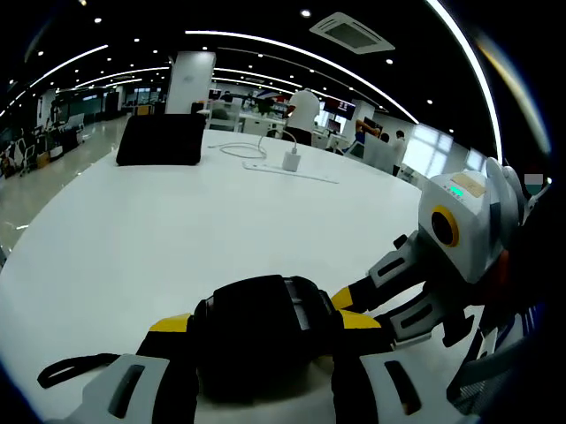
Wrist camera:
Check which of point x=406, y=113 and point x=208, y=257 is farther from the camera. Point x=406, y=113.
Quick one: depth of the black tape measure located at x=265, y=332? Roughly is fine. Approx. 7 centimetres.
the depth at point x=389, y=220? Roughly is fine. Approx. 42 centimetres.
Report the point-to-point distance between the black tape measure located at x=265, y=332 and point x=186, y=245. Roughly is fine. Approx. 17 centimetres.
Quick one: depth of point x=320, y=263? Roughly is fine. Approx. 24 centimetres.
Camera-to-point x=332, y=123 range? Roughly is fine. Approx. 352 centimetres.
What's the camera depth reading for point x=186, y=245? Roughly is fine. Approx. 20 centimetres.
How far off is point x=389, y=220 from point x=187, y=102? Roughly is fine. Approx. 531 centimetres.
